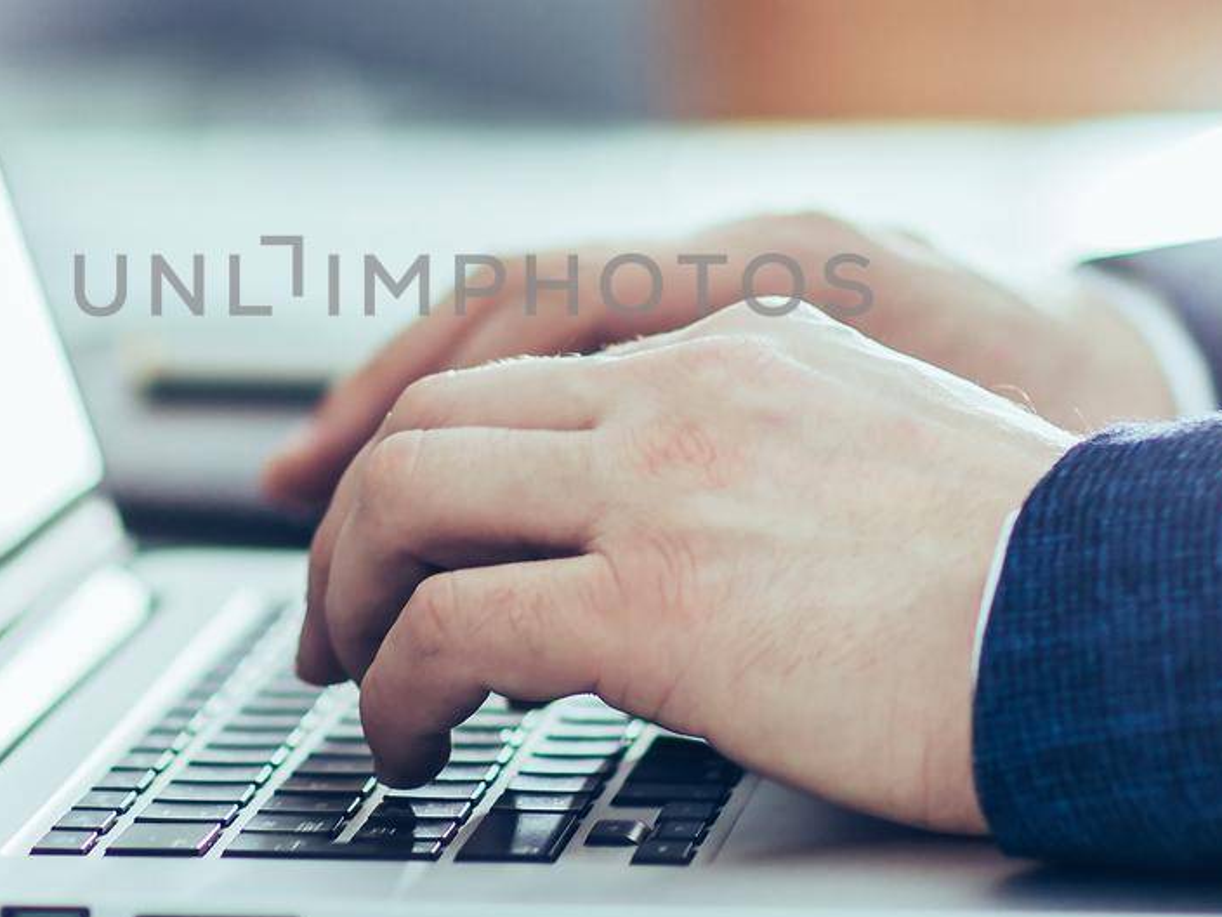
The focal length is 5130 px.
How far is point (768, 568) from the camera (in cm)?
74.7
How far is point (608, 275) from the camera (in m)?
0.897
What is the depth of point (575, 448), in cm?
76.6
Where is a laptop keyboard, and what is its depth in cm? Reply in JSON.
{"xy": [337, 804], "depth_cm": 78.6}
